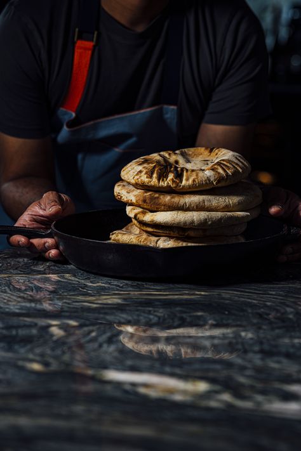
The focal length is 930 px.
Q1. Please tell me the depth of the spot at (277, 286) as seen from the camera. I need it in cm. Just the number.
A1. 116.1

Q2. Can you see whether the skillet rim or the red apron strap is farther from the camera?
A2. red apron strap

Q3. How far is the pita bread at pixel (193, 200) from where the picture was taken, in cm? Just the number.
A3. 117.4

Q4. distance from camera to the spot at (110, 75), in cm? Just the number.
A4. 168.6

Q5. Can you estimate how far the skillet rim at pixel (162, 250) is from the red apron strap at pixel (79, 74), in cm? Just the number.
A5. 64.8

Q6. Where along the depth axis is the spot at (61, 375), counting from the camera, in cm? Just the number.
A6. 91.5

